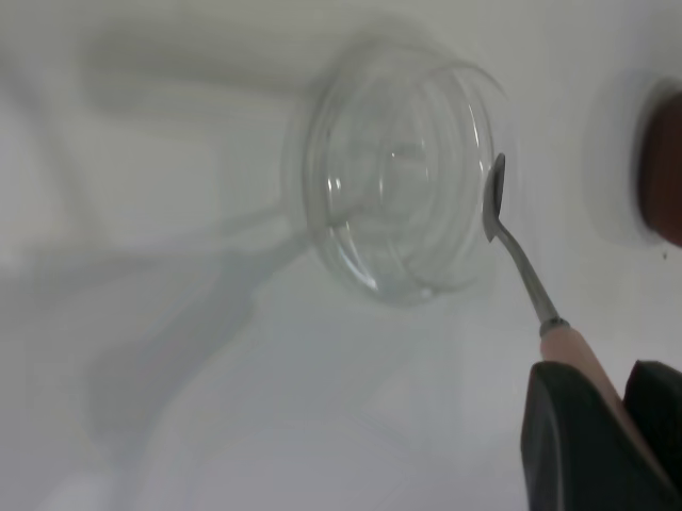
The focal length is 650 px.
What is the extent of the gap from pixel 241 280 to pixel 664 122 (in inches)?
10.43

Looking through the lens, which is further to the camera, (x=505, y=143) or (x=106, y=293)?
(x=505, y=143)

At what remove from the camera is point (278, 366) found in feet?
0.71

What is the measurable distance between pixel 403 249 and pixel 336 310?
0.122ft

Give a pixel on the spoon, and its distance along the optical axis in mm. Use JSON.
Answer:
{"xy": [522, 267], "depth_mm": 305}

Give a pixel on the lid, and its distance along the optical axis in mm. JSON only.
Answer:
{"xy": [394, 181], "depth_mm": 238}

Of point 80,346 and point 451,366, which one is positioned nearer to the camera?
point 80,346

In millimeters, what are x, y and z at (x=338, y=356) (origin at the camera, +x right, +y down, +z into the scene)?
(-4, 33, 234)

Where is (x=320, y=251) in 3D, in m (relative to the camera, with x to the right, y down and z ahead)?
(-0.010, -0.004, 0.221)

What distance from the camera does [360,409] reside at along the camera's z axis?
246 mm

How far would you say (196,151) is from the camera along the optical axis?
7.29 inches

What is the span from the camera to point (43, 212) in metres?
0.16

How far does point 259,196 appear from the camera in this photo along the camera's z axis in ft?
0.66

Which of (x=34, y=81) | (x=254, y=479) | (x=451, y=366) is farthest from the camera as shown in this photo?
(x=451, y=366)

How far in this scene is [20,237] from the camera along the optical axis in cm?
15.8

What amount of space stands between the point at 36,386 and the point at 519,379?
0.22m

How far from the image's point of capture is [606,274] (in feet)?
1.18

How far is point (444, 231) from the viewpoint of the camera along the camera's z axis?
262mm

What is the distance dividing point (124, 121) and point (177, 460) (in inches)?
3.90
